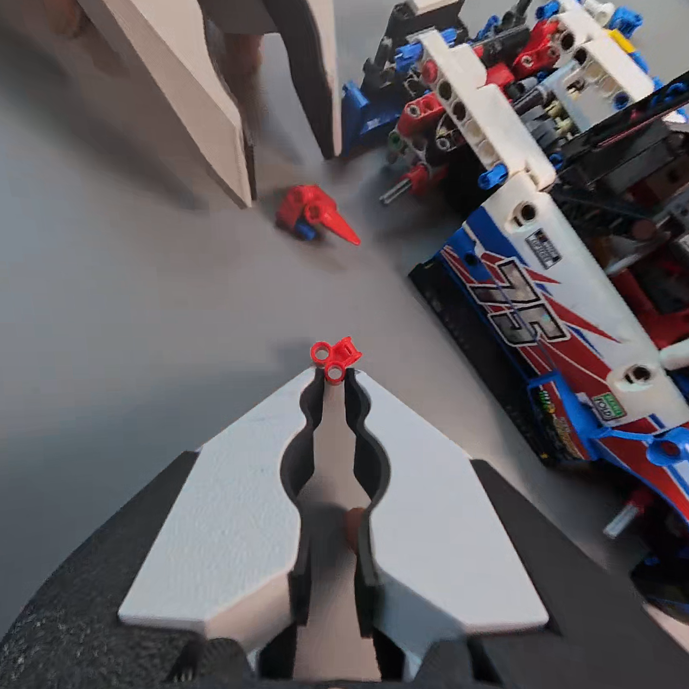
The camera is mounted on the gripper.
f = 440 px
Along the viewing direction, how far away is the spot at [406, 546]?
(a) 0.038m (b) 0.070m (c) 0.130m (d) 0.241m
(b) 0.070m
Need depth of the spot at [321, 131] from the camera.
(a) 0.098m (b) 0.056m (c) 0.171m
(c) 0.171m
Tell me how much more distant the spot at [565, 195] is than the spot at [284, 395].
(a) 0.017m (b) 0.080m (c) 0.036m
(c) 0.036m
How far does the spot at [192, 407] lie from the point of view of this shot?
(a) 0.144m (b) 0.078m
(a) 0.144m
What's the depth to the spot at [452, 16]?
(a) 0.428m (b) 0.609m (c) 0.211m (d) 0.301m
(c) 0.211m
Tell me the distance from the viewpoint to the spot at [533, 120].
(a) 0.039m (b) 0.085m (c) 0.410m (d) 0.187m
(d) 0.187m
how far is it the spot at [321, 131] to the spot at [284, 395]
(a) 0.063m (b) 0.105m (c) 0.038m
(b) 0.105m
